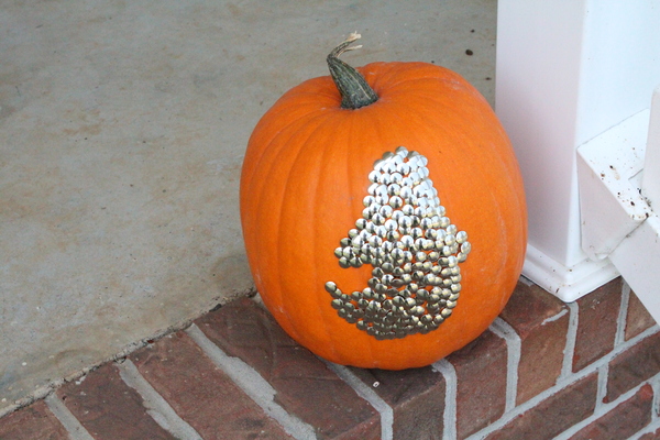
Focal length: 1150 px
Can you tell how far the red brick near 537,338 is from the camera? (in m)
1.121
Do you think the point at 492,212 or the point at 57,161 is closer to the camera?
point at 492,212
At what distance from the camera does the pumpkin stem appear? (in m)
0.997
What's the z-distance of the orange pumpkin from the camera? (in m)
0.945
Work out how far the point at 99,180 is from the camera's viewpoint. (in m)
1.466
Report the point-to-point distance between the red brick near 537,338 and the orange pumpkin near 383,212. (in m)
0.266
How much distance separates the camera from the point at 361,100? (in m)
0.999
